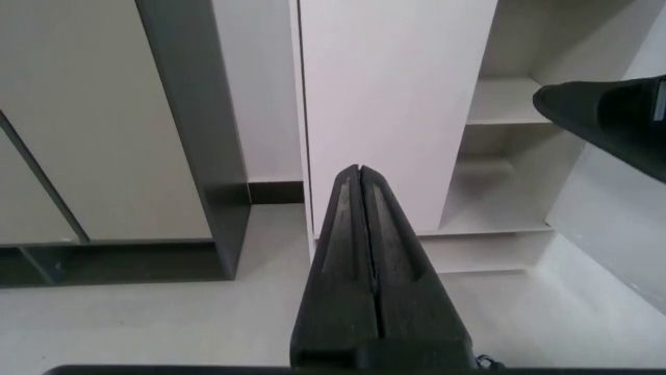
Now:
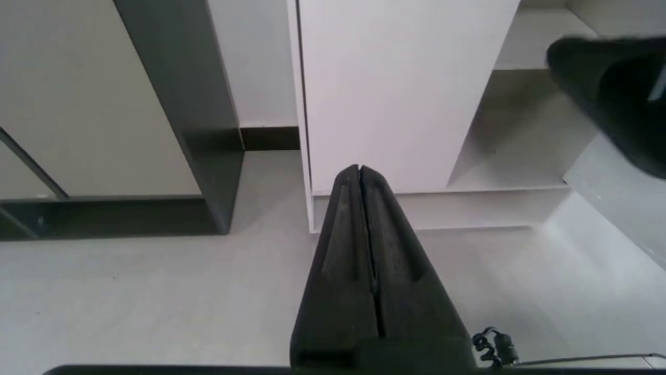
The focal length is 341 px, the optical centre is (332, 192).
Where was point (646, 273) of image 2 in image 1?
[642, 315]
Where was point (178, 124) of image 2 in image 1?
[197, 171]
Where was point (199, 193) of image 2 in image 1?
[210, 236]
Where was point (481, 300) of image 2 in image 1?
[480, 342]
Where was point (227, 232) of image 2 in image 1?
[233, 278]
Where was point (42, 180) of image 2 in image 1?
[69, 223]
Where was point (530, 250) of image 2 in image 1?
[525, 293]
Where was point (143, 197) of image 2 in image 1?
[157, 241]
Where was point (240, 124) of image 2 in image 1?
[249, 179]
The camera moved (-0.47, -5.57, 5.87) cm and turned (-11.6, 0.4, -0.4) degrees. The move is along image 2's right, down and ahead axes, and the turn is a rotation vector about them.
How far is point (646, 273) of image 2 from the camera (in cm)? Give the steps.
In image 1: (642, 315)
Lens distortion: small
Corrected for the turn = (642, 315) rotated by (11.6, -0.4, 0.4) degrees = (622, 243)
Disparity in y = 243 − 273 = -30 px
Pixels from centre = 243 − 192 = 51 px
Depth = (focal length × move down − pixels from centre × move ahead) / disparity = (341 × (-5.57) − 51 × 5.87) / (-30) = (-1899.37 − 299.37) / (-30) = -2198.74 / (-30) = 73.3 cm
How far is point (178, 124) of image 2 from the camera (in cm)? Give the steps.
In image 1: (197, 171)
Lens distortion: small
Corrected for the turn = (197, 171) rotated by (11.6, -0.4, 0.4) degrees = (190, 99)
Disparity in y = 99 − 124 = -25 px
Pixels from centre = 99 − 192 = -93 px
Depth = (focal length × move down − pixels from centre × move ahead) / disparity = (341 × (-5.57) − (-93) × 5.87) / (-25) = (-1899.37 − (-545.91)) / (-25) = -1353.46 / (-25) = 54.1 cm
